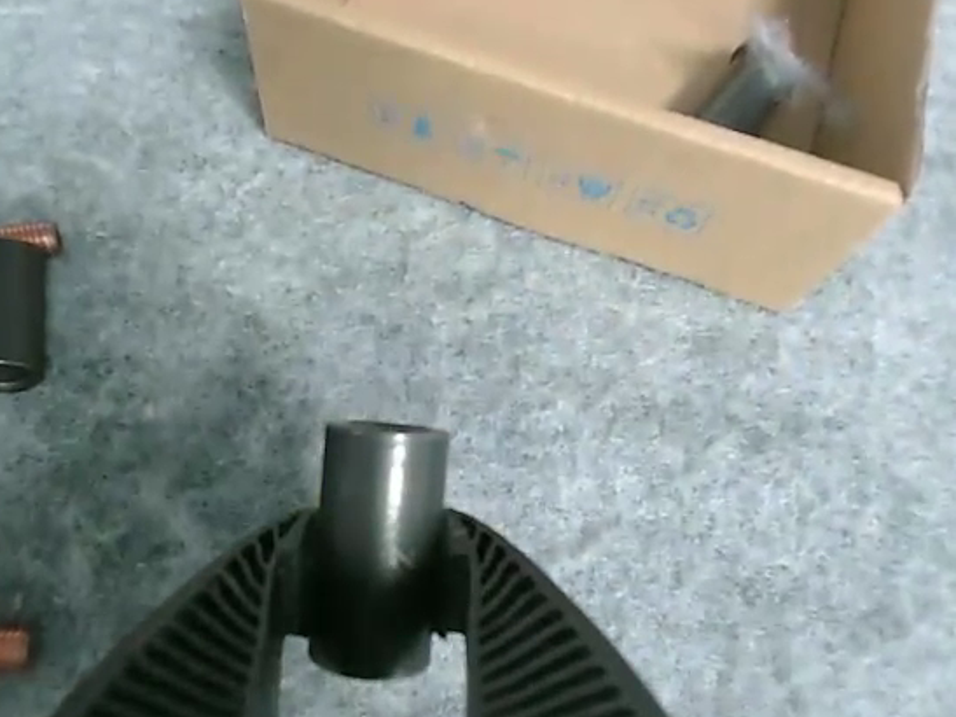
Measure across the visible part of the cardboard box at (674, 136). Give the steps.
True size ≈ 15.8 cm
Opposite edges: (270, 136), (921, 136)
Apparent size = 921 − 270 = 651 px
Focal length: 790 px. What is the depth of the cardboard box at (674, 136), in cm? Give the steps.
Distance from the camera = focal length × true size / apparent size = 790 × 15.8 / 651 = 19.2 cm
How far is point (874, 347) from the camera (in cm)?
20.7
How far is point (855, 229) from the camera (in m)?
0.17
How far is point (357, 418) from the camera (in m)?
0.19
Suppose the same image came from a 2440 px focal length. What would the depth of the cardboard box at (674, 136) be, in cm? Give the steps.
Distance from the camera = focal length × true size / apparent size = 2440 × 15.8 / 651 = 59.2 cm
